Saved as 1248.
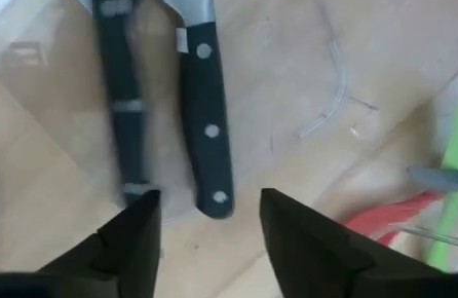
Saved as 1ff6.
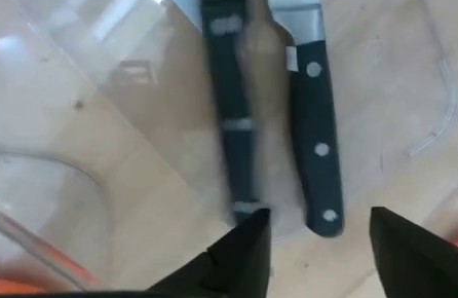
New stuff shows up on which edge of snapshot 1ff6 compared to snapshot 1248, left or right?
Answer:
left
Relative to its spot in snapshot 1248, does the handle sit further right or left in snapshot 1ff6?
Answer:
right
